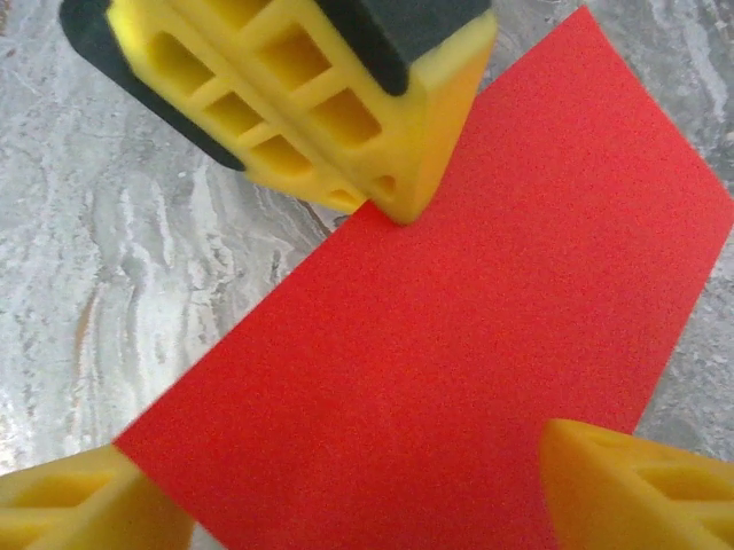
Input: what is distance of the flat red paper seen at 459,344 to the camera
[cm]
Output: Close to 10 cm.
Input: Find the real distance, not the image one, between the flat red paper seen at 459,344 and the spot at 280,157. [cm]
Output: The distance is about 5 cm.
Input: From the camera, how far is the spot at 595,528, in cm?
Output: Estimated at 7 cm.
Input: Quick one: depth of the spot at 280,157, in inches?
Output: Looks like 4 in.
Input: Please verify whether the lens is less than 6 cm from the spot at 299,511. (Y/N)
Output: N.
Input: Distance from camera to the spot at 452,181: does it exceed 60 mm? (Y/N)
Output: Y.
